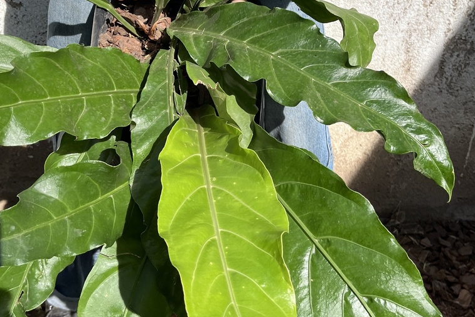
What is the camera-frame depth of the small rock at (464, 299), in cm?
161.5
